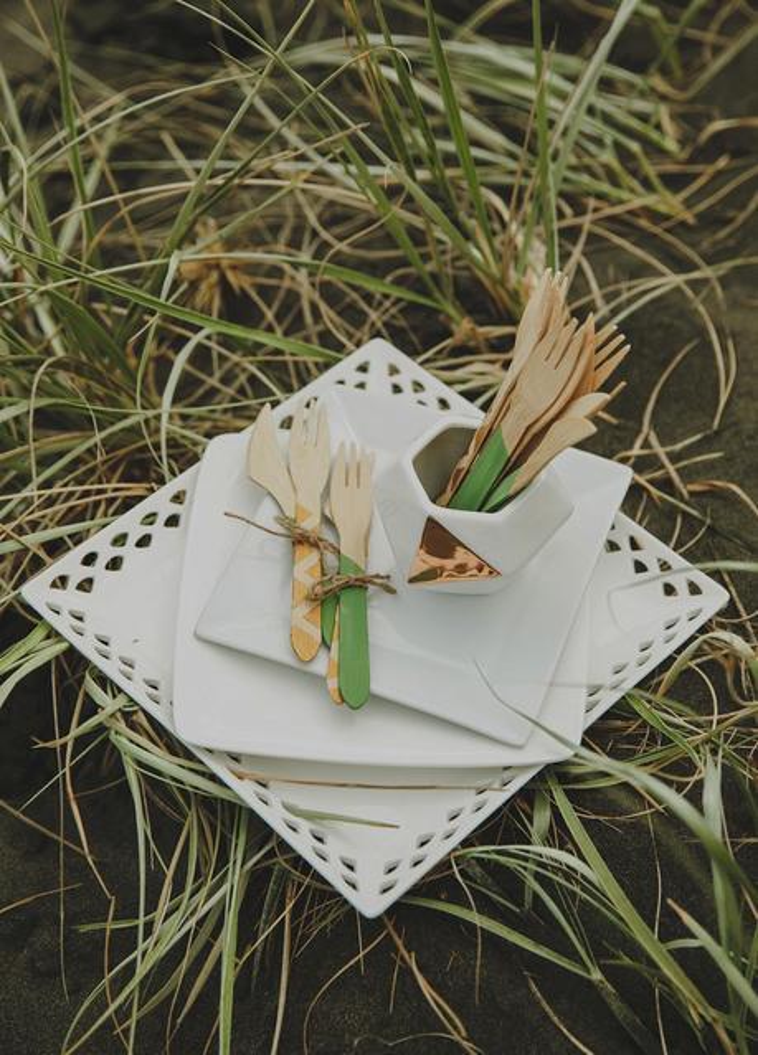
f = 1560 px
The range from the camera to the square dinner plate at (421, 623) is 89 cm.
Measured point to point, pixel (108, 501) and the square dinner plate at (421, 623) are 29 cm apart.
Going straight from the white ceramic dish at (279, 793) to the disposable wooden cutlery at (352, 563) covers 14 cm.
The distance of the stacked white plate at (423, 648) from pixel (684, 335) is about 39 cm.
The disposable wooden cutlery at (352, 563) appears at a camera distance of 91 cm.
